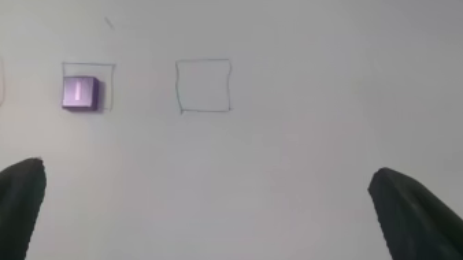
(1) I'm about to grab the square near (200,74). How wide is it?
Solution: 4.7 cm.
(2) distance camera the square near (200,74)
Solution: 40.4 cm.
